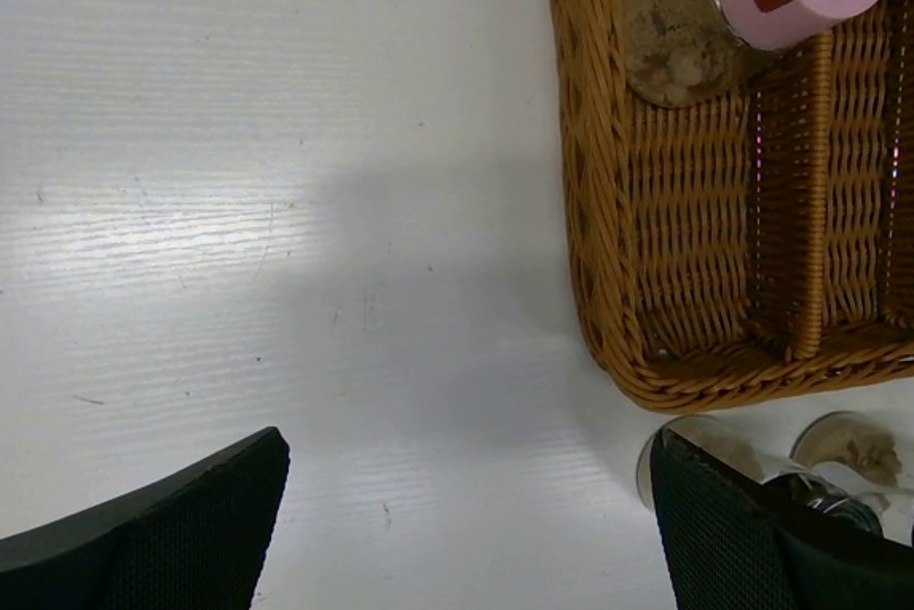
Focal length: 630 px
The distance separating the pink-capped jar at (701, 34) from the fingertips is 9.3 in.
